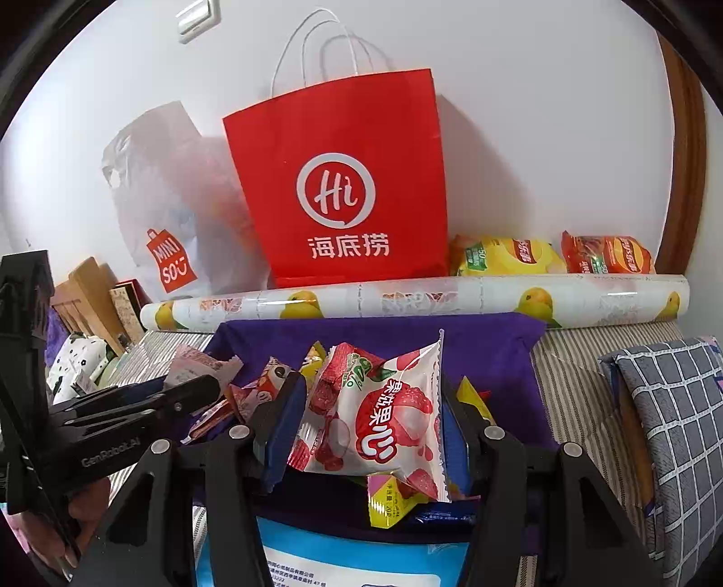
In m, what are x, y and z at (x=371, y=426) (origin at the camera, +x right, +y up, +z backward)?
(0.002, -0.047, -0.103)

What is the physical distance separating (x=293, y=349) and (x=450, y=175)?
1.000 ft

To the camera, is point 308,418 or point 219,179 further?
point 219,179

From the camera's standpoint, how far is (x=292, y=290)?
0.307 metres

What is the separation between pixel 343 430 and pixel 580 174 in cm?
45.1

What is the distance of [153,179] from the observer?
9.45 inches

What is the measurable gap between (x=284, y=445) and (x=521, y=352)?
0.213 metres

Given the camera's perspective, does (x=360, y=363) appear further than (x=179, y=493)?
Yes

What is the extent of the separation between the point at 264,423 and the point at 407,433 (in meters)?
0.052

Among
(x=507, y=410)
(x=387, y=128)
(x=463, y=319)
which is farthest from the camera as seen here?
(x=463, y=319)

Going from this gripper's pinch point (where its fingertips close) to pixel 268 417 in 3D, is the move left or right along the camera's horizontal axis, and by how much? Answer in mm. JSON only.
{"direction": "left", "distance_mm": 34}

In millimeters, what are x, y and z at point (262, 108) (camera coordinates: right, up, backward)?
(-108, 205, -218)

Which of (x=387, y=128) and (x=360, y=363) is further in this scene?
(x=387, y=128)

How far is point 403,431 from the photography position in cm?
9.8

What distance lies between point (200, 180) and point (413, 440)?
368 mm

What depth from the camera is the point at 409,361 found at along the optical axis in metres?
0.118

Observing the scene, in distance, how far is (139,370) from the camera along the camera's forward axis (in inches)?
12.59

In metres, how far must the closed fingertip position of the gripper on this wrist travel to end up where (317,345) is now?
0.097

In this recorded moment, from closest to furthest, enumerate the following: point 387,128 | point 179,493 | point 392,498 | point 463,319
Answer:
1. point 179,493
2. point 392,498
3. point 387,128
4. point 463,319

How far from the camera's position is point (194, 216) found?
0.934 ft

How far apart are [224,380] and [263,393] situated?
0.126 ft

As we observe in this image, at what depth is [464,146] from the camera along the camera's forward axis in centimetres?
31.3

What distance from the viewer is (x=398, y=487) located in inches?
5.34

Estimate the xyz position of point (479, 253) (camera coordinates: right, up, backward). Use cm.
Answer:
(14.1, 6.8, -32.5)

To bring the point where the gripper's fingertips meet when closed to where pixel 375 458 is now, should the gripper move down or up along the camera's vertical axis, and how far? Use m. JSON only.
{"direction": "down", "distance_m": 0.022}

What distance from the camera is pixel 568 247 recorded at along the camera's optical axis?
0.330 meters

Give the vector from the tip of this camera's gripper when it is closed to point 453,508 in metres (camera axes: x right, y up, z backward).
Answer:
(0.054, -0.093, -0.010)
